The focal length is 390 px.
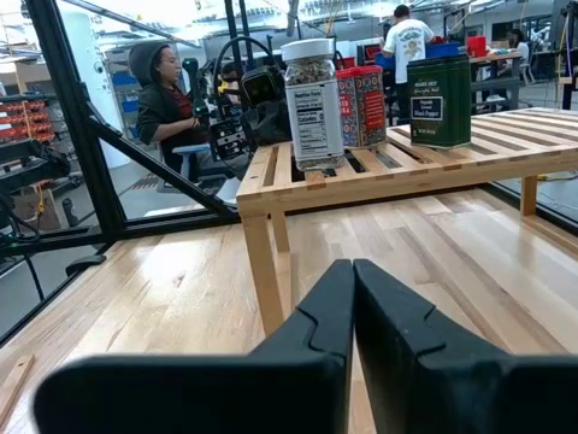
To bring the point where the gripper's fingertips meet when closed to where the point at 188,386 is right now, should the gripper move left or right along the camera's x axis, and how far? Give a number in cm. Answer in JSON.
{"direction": "left", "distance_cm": 2.7}

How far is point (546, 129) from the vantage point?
38.2cm

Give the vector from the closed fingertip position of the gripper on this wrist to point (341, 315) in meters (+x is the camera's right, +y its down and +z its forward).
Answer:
(-0.008, 0.000, -0.035)

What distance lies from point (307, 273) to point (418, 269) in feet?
0.473

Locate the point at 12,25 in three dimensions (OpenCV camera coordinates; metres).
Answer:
(-2.520, -1.747, 3.748)

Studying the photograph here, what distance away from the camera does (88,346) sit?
0.450 m

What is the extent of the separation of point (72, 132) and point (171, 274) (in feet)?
1.106

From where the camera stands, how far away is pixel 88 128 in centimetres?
72.1

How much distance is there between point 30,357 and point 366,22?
14.187 feet

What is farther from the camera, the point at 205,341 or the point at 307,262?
the point at 307,262

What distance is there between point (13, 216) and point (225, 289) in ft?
1.877

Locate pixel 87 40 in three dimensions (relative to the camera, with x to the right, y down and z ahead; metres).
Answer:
(-1.947, -1.710, 3.921)

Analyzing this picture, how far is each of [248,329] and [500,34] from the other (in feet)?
15.435

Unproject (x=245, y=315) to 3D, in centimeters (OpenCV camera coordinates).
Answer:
(-4.9, 11.3, 45.5)

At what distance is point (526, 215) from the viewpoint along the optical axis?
0.587 m

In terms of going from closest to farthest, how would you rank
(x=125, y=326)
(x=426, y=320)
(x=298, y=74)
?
(x=426, y=320) < (x=298, y=74) < (x=125, y=326)

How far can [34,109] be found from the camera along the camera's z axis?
11.426 ft

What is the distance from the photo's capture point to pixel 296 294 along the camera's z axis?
0.480 metres

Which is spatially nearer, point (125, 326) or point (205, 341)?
point (205, 341)

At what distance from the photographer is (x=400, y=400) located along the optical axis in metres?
0.065

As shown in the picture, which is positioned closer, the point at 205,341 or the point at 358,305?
the point at 358,305

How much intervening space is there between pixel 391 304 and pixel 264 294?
299mm

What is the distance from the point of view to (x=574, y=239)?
495 mm

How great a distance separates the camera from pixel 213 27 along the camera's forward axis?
4024 mm

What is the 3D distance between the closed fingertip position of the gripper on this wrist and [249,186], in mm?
256

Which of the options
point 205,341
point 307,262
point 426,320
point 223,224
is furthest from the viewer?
point 223,224

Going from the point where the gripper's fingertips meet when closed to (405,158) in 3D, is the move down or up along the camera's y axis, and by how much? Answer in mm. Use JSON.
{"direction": "up", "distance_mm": 73}
